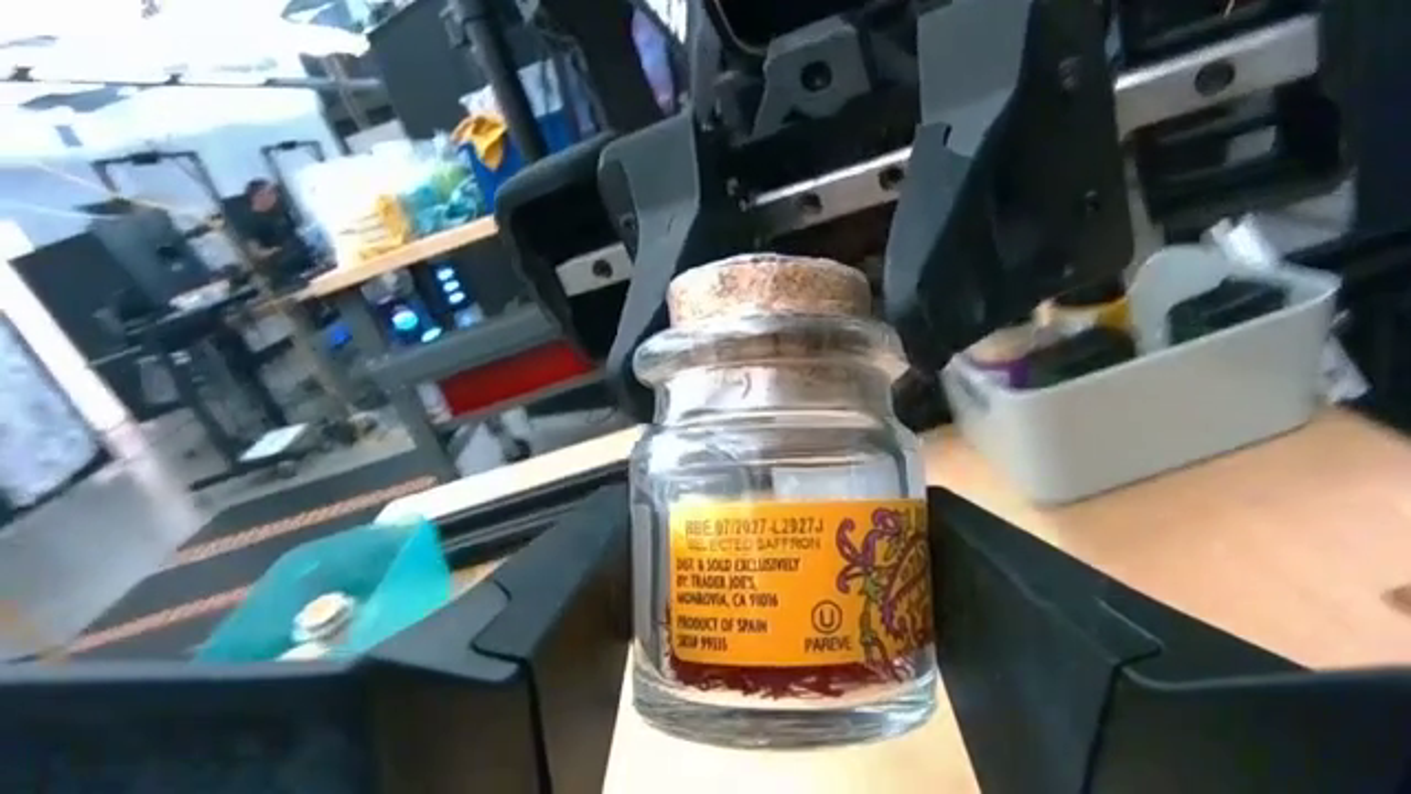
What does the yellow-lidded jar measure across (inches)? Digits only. 1.4
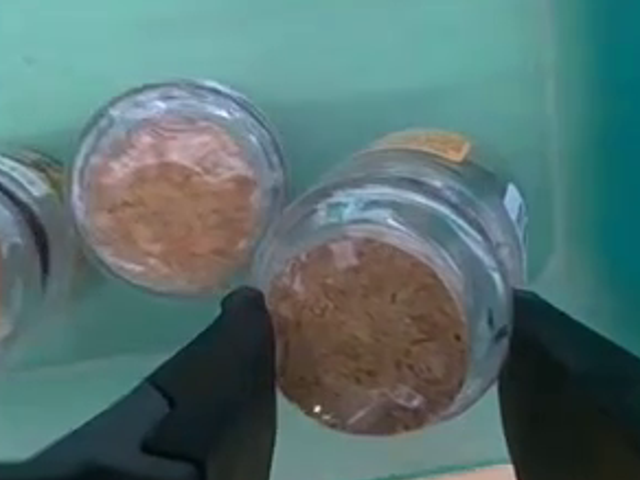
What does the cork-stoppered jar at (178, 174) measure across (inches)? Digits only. 1.4
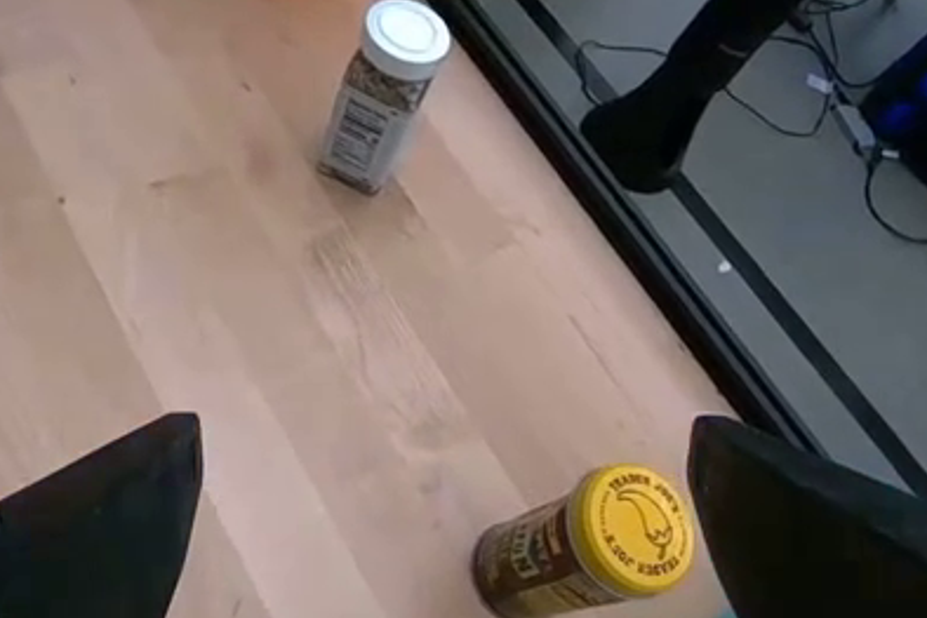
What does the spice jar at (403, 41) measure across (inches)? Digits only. 1.6
